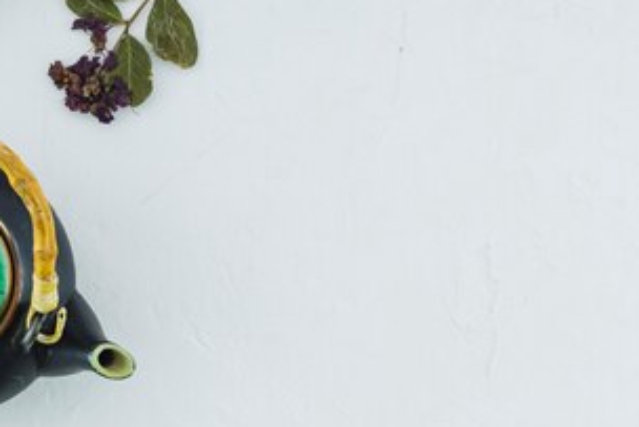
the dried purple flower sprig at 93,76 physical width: 3.3 cm
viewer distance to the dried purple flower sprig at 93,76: 93.5 cm
